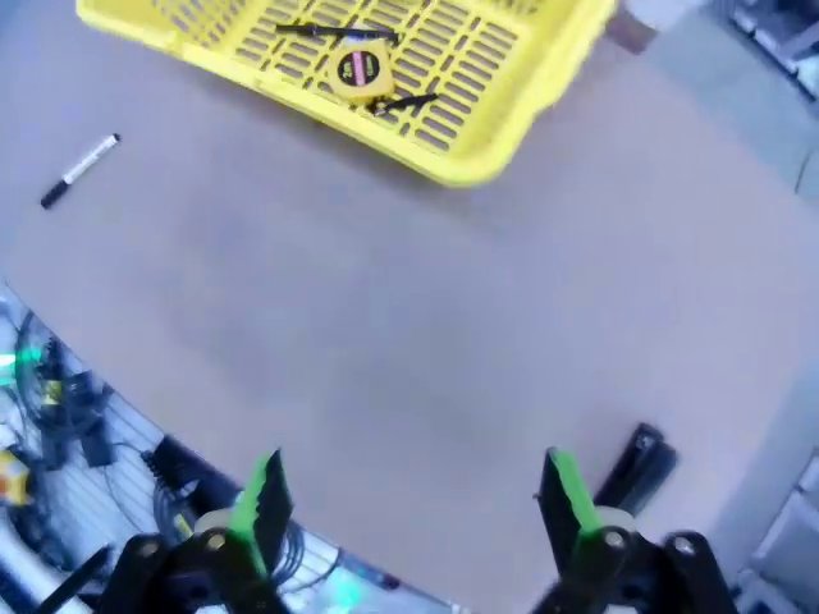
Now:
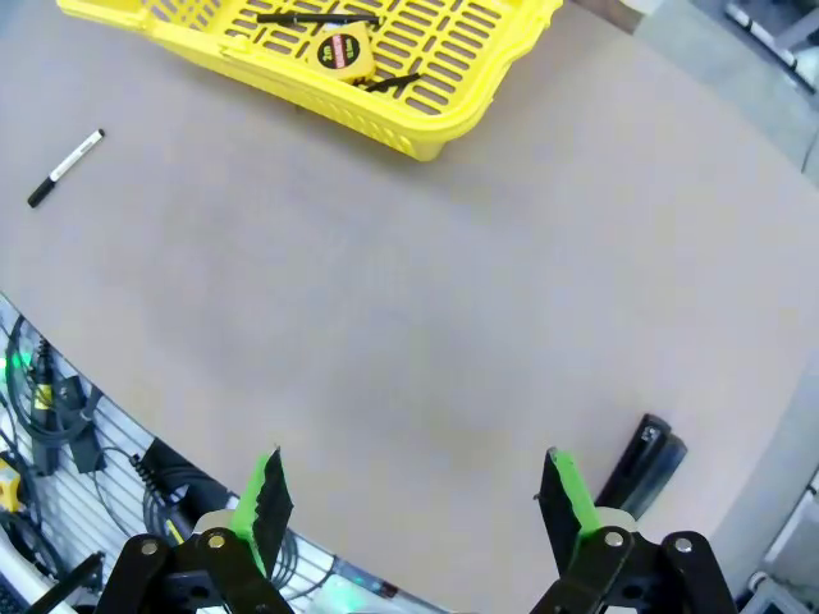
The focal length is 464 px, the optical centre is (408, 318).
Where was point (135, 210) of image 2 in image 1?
[152, 217]
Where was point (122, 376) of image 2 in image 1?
[139, 378]
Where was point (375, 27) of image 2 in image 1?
[394, 44]
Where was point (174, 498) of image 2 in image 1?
[184, 492]
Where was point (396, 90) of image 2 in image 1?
[413, 109]
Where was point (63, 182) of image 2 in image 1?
[76, 186]
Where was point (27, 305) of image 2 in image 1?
[36, 304]
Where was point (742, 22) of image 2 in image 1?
[747, 29]
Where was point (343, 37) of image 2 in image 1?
[363, 54]
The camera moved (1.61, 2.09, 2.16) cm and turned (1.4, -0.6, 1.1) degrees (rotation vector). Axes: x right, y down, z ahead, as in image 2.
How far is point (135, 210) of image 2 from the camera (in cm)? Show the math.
Match in image 1: (152, 217)
Lens distortion: too large to triangulate
Depth by eye ≈ 41.0 cm
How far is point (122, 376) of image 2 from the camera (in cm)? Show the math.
Match in image 1: (139, 378)
Lens distortion: too large to triangulate
Depth by eye ≈ 41.9 cm
